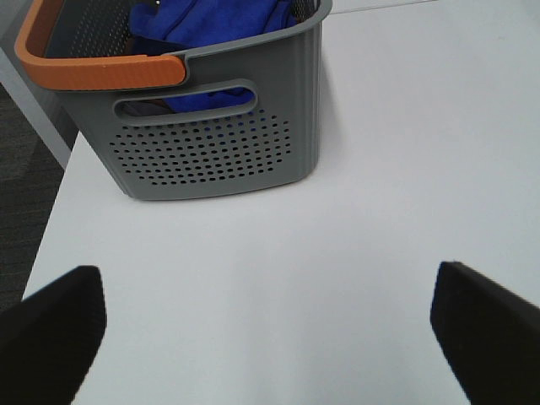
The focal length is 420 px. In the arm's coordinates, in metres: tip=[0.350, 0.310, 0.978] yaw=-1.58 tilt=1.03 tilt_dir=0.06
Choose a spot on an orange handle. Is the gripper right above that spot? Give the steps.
Orange handle: pixel (93, 72)
Going straight down, the gripper lands: below the picture
Offset right in the picture ≈ -0.138 m
Offset up in the picture ≈ 0.210 m
Picture right, in the arm's axes = (cos(yaw), sin(yaw)) = (cos(-1.58), sin(-1.58)) = (-0.009, -1.000)
Picture up, in the arm's axes = (-sin(yaw), cos(yaw)) = (1.000, -0.009)
Move = offset right * picture right + offset up * picture up = -0.138 * (-0.009, -1.000) + 0.210 * (1.000, -0.009) = (0.211, 0.136) m
Goal = tip + move = (0.350, 0.310) + (0.211, 0.136) = (0.561, 0.446) m
Length of the move = sqrt(0.211^2 + 0.136^2) = 0.251 m
Lined up (within 0.02 m)? 0.251 >= 0.02, so no
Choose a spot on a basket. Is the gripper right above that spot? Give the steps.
Basket: pixel (211, 152)
Going straight down, the gripper lands: below the picture
Offset right in the picture ≈ -0.070 m
Offset up in the picture ≈ 0.219 m
Picture right, in the arm's axes = (cos(yaw), sin(yaw)) = (cos(-1.58), sin(-1.58)) = (-0.009, -1.000)
Picture up, in the arm's axes = (-sin(yaw), cos(yaw)) = (1.000, -0.009)
Move = offset right * picture right + offset up * picture up = -0.070 * (-0.009, -1.000) + 0.219 * (1.000, -0.009) = (0.220, 0.068) m
Goal = tip + move = (0.350, 0.310) + (0.220, 0.068) = (0.570, 0.378) m
Length of the move = sqrt(0.220^2 + 0.068^2) = 0.230 m
Lined up (within 0.02 m)? 0.230 >= 0.02, so no
